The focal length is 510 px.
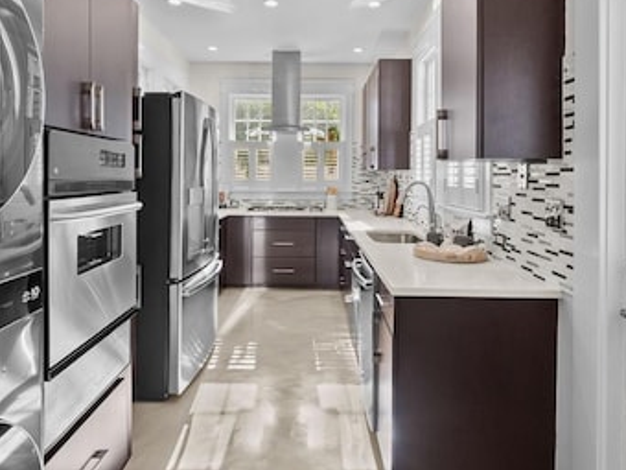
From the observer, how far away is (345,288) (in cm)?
511

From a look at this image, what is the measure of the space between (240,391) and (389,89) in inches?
118

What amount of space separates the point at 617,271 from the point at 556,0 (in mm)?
983

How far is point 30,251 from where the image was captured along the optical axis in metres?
0.99

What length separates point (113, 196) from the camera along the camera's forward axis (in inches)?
68.6

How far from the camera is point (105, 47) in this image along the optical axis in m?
1.67

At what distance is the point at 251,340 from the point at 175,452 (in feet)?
5.26

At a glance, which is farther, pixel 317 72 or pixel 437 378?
pixel 317 72

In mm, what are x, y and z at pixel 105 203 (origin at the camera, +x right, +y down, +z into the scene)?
(-688, -110, 1677)

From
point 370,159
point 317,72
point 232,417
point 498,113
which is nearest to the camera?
point 498,113

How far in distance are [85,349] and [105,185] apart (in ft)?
1.72

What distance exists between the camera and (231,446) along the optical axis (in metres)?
2.45

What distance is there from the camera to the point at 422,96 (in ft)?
13.9

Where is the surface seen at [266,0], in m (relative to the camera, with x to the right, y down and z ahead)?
(-0.38, -1.92, 3.99)

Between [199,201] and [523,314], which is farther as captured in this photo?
[199,201]

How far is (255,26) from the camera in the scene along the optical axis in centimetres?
469

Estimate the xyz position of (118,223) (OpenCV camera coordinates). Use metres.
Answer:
(-0.69, -0.05, 1.79)

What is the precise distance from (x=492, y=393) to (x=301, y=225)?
387 cm

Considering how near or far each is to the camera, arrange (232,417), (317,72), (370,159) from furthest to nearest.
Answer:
1. (317,72)
2. (370,159)
3. (232,417)

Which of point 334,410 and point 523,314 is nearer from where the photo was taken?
point 523,314

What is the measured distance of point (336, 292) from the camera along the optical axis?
18.4 feet

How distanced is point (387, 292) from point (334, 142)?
14.7 ft

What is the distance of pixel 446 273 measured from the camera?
2.14 meters
